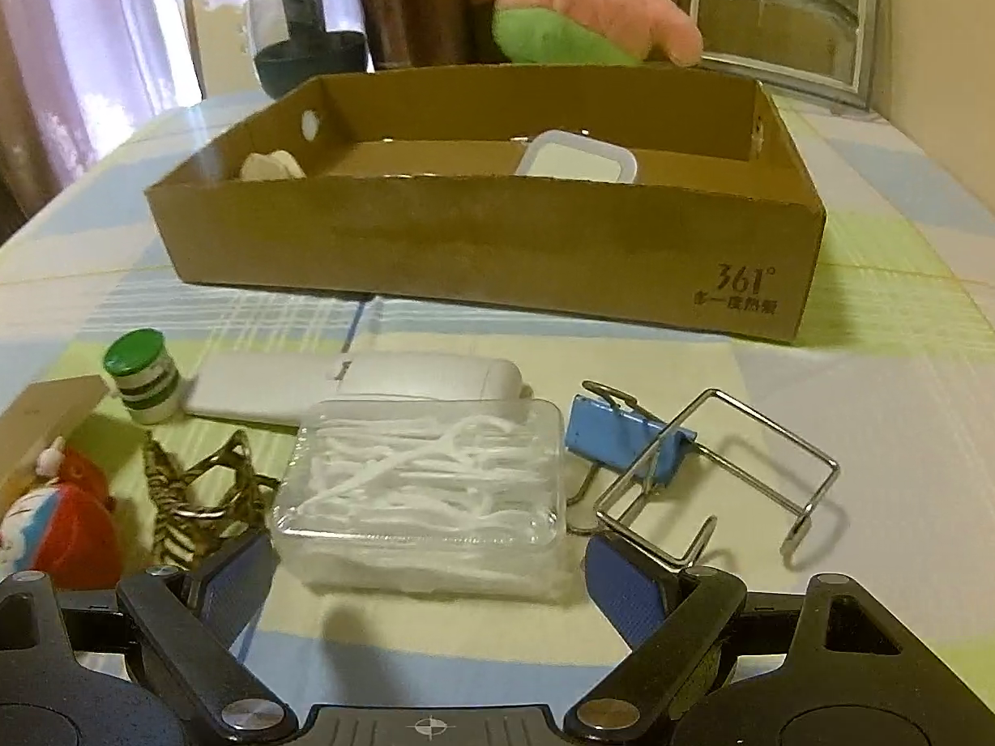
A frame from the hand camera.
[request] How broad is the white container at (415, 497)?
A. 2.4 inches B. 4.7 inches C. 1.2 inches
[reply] A. 2.4 inches
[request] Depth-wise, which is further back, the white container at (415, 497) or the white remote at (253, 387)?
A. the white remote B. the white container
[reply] A. the white remote
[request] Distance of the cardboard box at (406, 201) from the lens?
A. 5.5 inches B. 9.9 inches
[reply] B. 9.9 inches
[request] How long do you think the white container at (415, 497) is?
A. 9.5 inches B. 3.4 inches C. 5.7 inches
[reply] B. 3.4 inches
